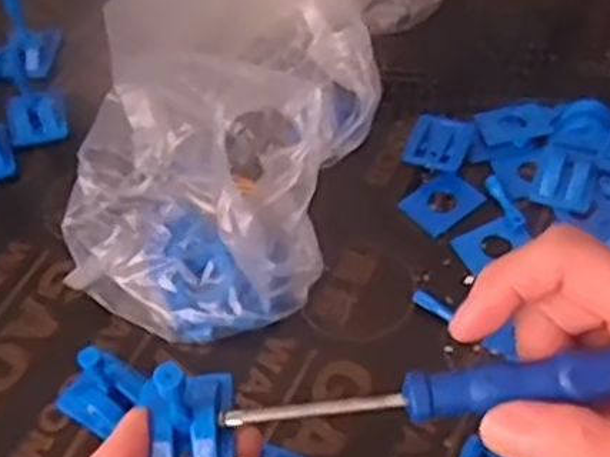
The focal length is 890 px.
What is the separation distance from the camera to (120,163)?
46.9 cm

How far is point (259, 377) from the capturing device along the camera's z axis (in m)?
0.443

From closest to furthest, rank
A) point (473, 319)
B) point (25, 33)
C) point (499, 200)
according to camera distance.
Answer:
1. point (473, 319)
2. point (499, 200)
3. point (25, 33)

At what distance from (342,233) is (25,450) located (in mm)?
192

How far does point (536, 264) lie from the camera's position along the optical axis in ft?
1.009

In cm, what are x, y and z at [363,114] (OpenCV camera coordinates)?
(3.2, -6.1, 47.7)

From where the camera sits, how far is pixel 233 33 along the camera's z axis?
1.753 feet

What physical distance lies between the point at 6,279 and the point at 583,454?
0.330 metres

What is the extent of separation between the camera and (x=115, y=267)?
1.526 ft

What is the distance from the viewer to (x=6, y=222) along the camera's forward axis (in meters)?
0.530

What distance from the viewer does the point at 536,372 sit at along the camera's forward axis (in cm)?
31.5

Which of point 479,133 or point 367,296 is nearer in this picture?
point 367,296

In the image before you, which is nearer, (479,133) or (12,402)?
(12,402)

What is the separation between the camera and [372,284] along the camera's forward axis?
0.472 metres

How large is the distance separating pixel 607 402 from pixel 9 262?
335 mm

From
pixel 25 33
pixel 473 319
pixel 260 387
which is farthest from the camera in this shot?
pixel 25 33

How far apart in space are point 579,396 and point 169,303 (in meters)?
0.222

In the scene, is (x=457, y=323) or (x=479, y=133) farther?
(x=479, y=133)

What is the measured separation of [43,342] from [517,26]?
1.167 ft

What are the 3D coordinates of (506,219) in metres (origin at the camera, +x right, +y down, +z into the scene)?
(0.112, -0.005, 0.487)

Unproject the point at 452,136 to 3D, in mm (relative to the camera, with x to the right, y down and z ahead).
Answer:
(88, -55, 524)

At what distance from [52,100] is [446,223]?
0.259 metres

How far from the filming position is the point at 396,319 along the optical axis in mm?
456
